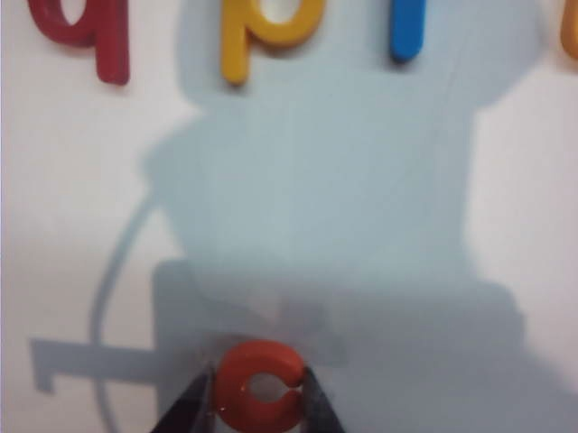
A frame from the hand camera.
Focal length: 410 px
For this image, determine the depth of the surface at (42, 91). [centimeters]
~10.4 centimeters
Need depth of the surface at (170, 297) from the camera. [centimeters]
~11.3 centimeters
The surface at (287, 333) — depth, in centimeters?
~11.0 centimeters
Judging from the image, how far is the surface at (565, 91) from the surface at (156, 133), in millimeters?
~94 millimeters
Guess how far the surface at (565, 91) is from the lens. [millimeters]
~88 millimeters
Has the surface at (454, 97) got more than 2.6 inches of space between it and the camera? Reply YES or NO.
YES
